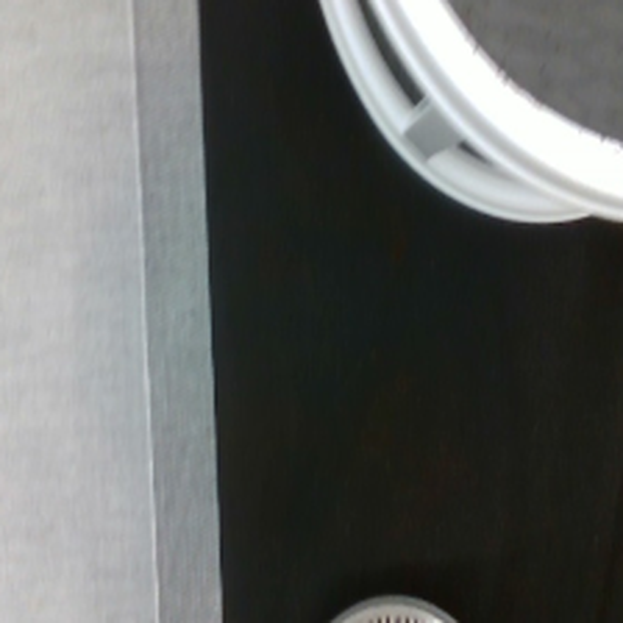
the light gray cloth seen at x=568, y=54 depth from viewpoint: 11in.
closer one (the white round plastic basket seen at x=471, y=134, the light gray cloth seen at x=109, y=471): The white round plastic basket.
